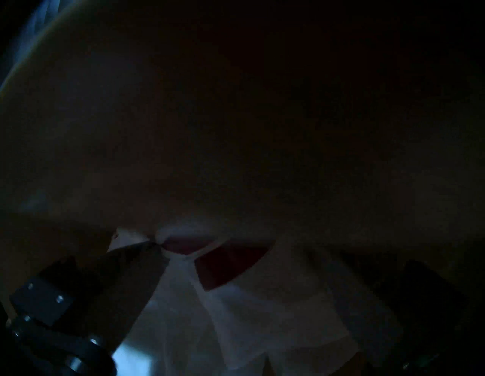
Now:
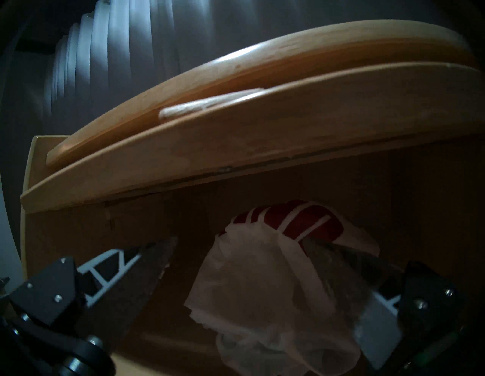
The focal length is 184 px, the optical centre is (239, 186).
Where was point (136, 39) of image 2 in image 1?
out of view
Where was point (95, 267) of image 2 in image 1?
on the gripper
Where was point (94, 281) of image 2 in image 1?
on the gripper
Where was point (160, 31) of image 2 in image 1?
out of view
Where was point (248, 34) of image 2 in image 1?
out of view
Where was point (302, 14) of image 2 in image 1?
out of view
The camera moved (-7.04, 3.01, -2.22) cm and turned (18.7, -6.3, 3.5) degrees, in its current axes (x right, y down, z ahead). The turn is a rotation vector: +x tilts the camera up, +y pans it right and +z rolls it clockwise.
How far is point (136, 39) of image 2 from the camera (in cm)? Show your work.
In image 1: out of view, so can't triangulate
Estimated depth ≈ 98.2 cm
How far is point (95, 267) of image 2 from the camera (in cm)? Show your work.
In image 1: it moves with the camera, so can't triangulate
Estimated depth ≈ 6.7 cm
